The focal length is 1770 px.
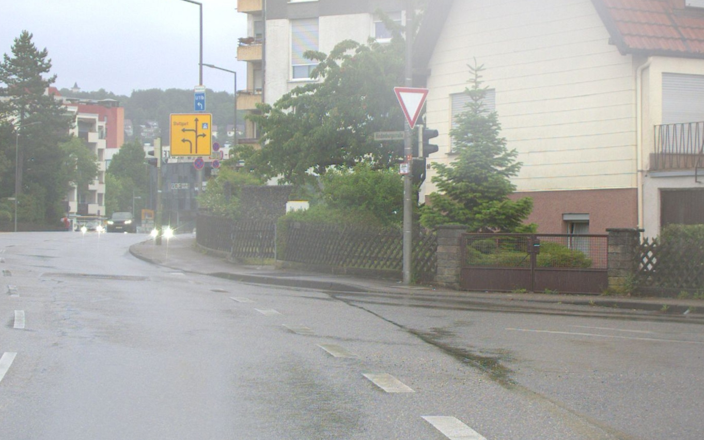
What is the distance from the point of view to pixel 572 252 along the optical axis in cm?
3197

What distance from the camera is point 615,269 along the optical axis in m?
29.3

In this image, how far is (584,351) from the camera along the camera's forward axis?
59.5 feet

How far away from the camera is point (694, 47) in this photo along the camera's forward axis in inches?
1299

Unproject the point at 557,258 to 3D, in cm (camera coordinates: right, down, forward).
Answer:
(366, 69, 3167)

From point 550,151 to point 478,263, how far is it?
16.6ft

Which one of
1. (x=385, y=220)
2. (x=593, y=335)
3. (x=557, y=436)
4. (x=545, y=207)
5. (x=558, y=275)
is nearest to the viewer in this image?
(x=557, y=436)

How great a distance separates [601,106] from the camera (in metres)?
34.1

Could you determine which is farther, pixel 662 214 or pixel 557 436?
pixel 662 214

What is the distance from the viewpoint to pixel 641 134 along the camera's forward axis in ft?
108

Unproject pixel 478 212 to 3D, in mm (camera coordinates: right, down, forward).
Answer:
(2276, -135, 31989)

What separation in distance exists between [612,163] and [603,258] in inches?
101

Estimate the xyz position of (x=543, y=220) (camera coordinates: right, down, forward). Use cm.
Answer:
(384, 1, 3566)

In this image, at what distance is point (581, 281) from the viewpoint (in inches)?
1172

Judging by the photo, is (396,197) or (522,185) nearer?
(522,185)

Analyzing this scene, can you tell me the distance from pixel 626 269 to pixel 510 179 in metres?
3.73

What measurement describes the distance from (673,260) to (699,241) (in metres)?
3.91

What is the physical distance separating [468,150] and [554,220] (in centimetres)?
367

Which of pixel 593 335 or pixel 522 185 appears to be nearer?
pixel 593 335

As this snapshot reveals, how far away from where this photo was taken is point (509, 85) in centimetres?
3684

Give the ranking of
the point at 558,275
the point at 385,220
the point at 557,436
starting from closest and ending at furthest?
the point at 557,436 → the point at 558,275 → the point at 385,220

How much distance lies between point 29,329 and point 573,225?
56.5 ft

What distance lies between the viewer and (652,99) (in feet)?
108
